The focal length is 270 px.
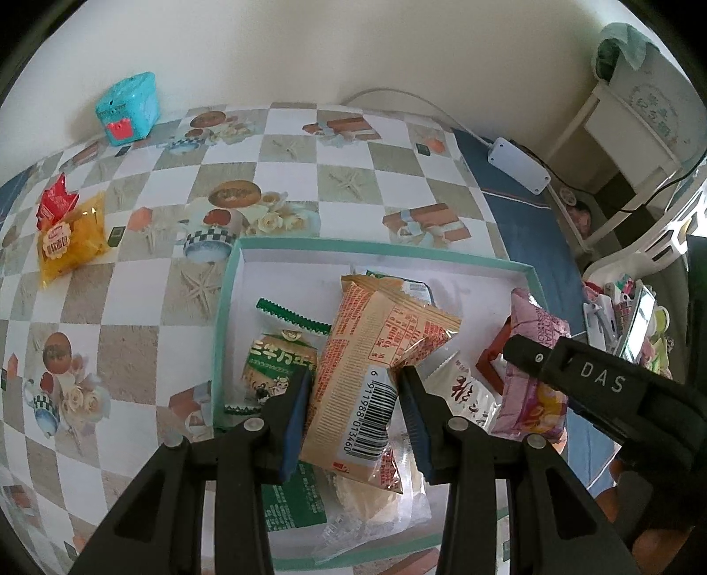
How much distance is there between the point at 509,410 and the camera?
5.14 inches

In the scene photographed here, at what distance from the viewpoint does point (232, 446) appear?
64 millimetres

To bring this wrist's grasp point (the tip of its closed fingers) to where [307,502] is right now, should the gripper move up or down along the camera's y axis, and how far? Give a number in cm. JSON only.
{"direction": "down", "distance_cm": 8.4}

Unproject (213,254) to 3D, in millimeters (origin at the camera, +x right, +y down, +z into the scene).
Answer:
(-118, -42, 206)

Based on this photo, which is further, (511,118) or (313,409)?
(511,118)

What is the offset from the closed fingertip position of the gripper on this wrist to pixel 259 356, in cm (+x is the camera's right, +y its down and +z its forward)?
(-5.8, -0.2, 3.1)

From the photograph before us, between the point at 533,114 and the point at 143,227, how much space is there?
0.65 m

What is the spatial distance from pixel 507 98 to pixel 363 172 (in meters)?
0.35

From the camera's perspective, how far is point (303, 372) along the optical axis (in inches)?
4.24

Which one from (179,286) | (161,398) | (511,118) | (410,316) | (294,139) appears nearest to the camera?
(410,316)

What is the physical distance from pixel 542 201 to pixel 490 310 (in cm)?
31.3

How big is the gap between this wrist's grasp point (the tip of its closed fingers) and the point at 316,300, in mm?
91

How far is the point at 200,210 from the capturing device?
21.9cm

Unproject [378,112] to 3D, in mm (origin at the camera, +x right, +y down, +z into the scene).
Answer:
(40, -288, 333)

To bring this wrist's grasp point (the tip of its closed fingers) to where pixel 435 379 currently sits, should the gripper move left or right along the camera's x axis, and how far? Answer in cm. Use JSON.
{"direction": "right", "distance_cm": 6.1}

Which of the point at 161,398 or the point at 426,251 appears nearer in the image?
the point at 161,398

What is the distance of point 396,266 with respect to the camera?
235 mm

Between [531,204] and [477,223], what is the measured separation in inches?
7.00

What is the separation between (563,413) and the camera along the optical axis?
115mm

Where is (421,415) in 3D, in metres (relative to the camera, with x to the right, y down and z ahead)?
(0.022, 0.036, 0.081)

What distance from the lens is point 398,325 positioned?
0.12 metres

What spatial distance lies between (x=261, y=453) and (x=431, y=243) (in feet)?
0.80

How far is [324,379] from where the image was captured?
107 mm

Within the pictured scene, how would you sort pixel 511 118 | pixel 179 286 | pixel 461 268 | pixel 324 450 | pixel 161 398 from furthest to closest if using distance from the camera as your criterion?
pixel 511 118 → pixel 461 268 → pixel 179 286 → pixel 161 398 → pixel 324 450

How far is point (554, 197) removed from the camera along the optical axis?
0.40m

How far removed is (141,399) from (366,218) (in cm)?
25.3

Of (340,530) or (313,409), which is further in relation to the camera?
(340,530)
